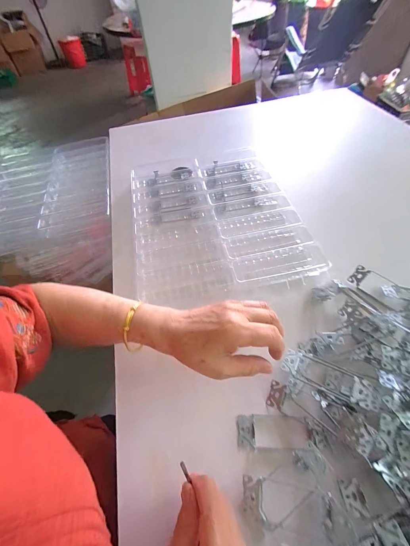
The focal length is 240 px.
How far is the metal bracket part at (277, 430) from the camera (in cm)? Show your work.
Opposite edges: (236, 433), (310, 432)
Actual size ≈ 9.2 cm
Size in the image = √((310 - 236)² + (433 - 432)²) = 74 px
Depth = focal length × actual size / size in the image = 240 × 9.2 / 74 = 29.8 cm
